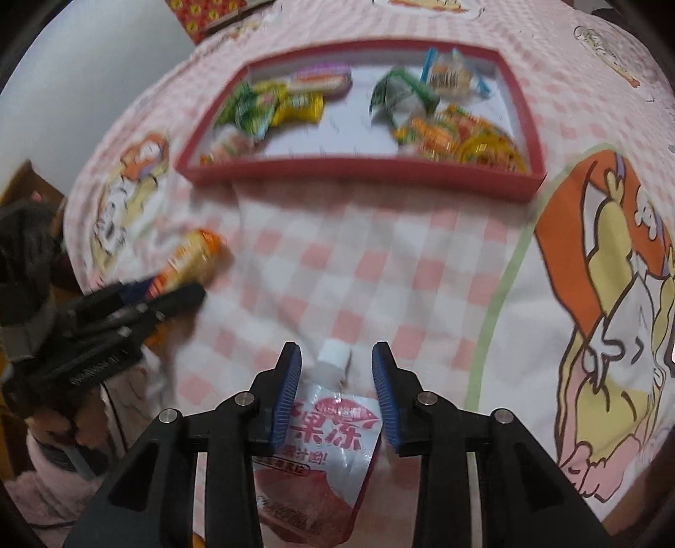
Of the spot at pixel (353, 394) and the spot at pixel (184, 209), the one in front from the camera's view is the spot at pixel (353, 394).
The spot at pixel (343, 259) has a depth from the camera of 0.154 m.
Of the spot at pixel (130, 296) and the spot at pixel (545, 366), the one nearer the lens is the spot at pixel (545, 366).
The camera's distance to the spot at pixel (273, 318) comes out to 0.154 m.
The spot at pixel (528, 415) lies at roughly 0.096 m from the camera.
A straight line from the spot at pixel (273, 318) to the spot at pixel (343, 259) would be 0.055 m long.
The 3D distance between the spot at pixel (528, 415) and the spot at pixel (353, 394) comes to 0.098 m.
